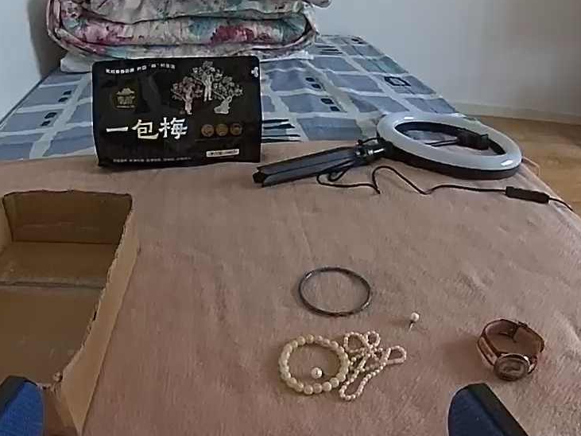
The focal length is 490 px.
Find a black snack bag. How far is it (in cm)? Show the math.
Position in the image: (176, 110)
Edge pixels: (92, 115), (261, 109)
Size in pixels = √((261 − 92)² + (115 − 109)²) = 169 px
Physical size ≈ 23.6 cm
Distance from the camera = focal length × physical size ÷ size in pixels = 490 × 23.6 ÷ 169 = 68.4 cm
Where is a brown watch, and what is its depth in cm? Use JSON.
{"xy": [510, 349], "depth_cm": 39.2}
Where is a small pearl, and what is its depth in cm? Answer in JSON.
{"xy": [412, 317], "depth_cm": 42.5}
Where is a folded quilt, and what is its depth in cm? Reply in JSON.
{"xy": [184, 1], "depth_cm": 116.0}
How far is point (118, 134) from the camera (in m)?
0.650
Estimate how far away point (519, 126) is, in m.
1.827
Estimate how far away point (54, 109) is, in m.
0.983
